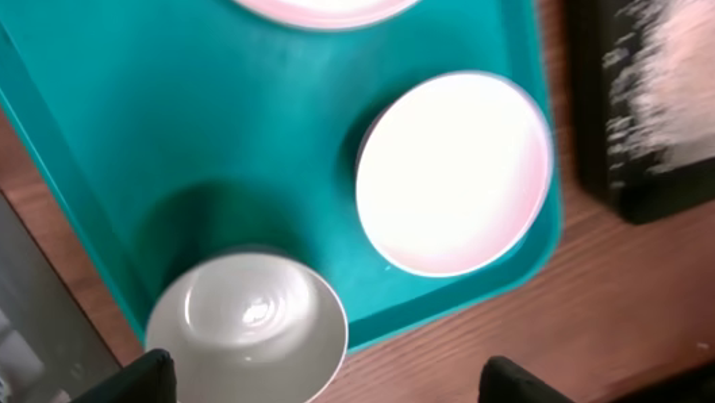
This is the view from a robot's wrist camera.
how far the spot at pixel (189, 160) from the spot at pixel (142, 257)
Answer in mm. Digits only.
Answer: 72
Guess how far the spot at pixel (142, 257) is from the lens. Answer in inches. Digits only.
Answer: 10.8
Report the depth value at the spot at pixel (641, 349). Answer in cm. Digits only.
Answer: 41.1
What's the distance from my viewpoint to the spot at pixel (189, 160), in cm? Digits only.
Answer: 26.5
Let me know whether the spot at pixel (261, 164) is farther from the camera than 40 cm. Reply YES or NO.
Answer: NO
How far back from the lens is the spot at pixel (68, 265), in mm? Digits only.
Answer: 268
